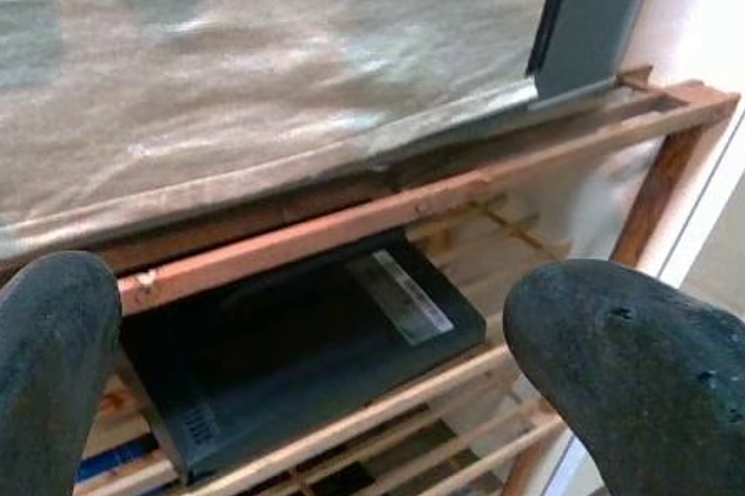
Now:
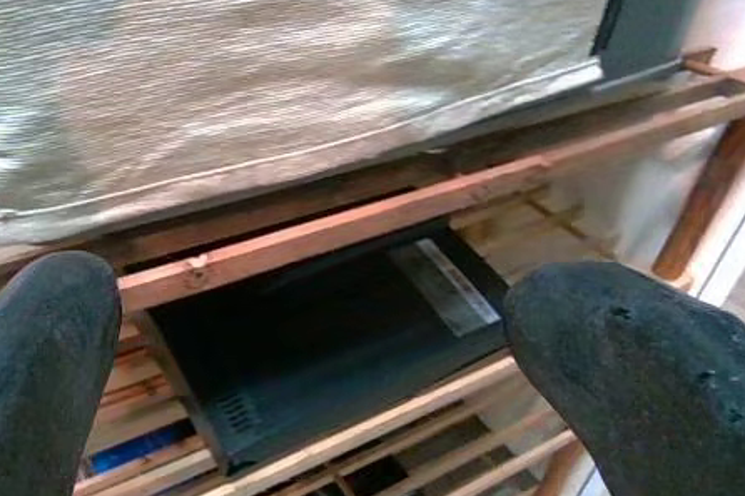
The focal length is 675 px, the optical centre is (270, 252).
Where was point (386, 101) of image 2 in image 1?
[327, 121]
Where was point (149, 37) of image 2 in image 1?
[91, 65]
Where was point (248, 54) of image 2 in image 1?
[189, 79]
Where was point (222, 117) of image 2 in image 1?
[167, 139]
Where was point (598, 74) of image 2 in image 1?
[534, 93]
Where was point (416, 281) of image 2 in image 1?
[372, 292]
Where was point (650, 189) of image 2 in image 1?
[596, 200]
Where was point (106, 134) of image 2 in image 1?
[52, 157]
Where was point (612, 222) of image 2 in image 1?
[564, 231]
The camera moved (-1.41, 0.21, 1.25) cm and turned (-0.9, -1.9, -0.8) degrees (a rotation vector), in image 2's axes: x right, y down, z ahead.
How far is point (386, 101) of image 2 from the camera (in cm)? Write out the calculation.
Match in image 1: (327, 121)
Lens distortion: small
With the camera's turn undone = (327, 121) rotated by (0.9, 1.9, 0.8) degrees = (352, 110)
Disparity in x = 352 - 386 = -34 px
Pixels from centre = 352 - 270 = 82 px
Depth = (focal length × move right - pixels from centre × move ahead) / disparity = (675 × (-1.41) - 82 × 1.25) / (-34) = (-951.75 - 102.5) / (-34) = -1054.25 / (-34) = 31.0 cm
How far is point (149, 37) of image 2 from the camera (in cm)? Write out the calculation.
Match in image 1: (91, 65)
Lens distortion: small
With the camera's turn undone = (91, 65) rotated by (0.9, 1.9, 0.8) degrees = (117, 53)
Disparity in x = 117 - 149 = -32 px
Pixels from centre = 117 - 270 = -153 px
Depth = (focal length × move right - pixels from centre × move ahead) / disparity = (675 × (-1.41) - (-153) × 1.25) / (-32) = (-951.75 - (-191.25)) / (-32) = -760.5 / (-32) = 23.8 cm
